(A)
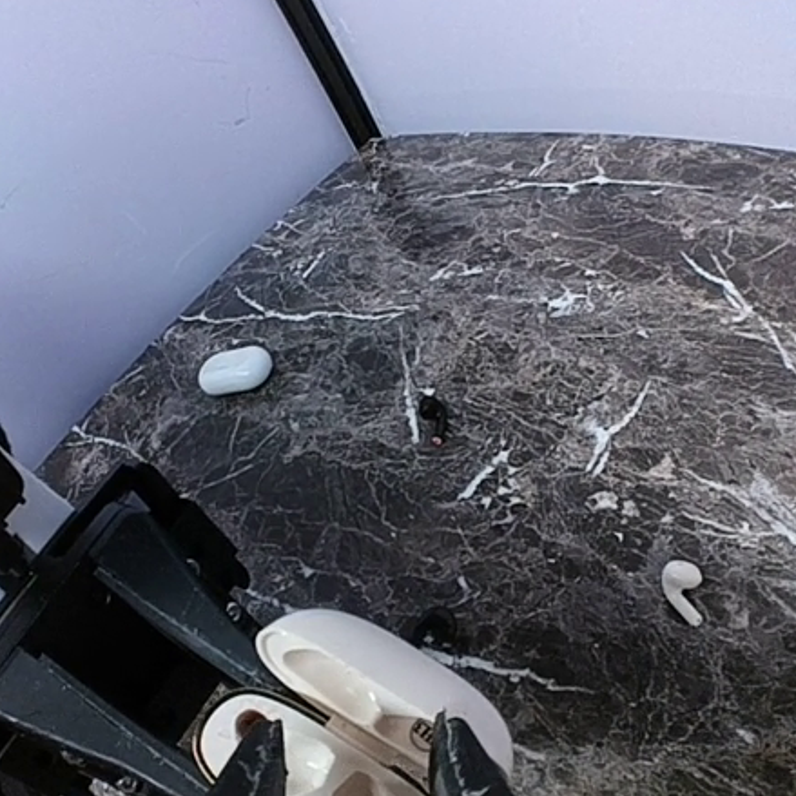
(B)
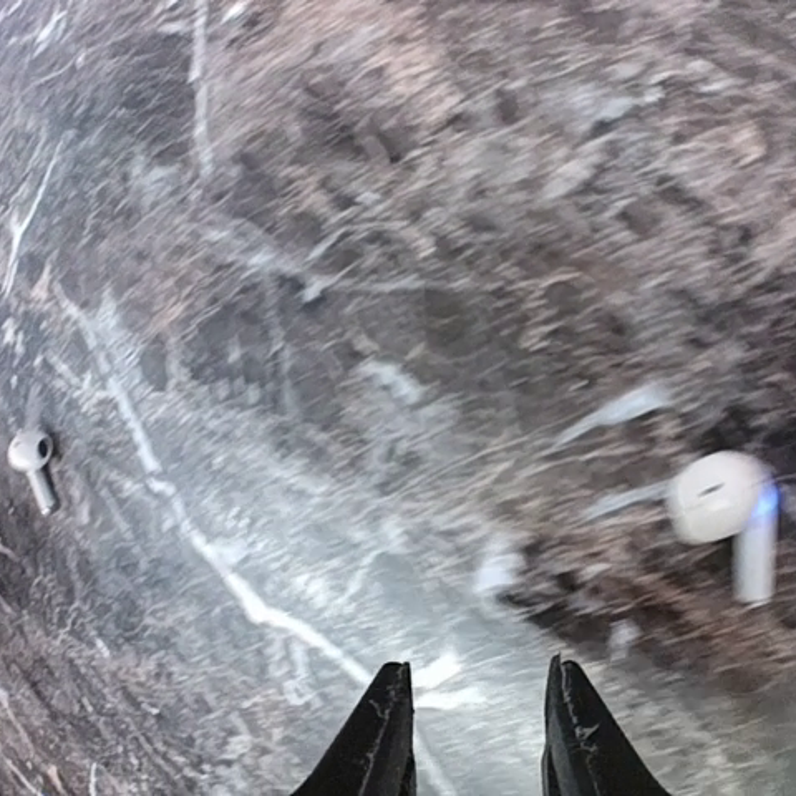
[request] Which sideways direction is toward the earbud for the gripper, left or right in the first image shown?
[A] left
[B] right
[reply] B
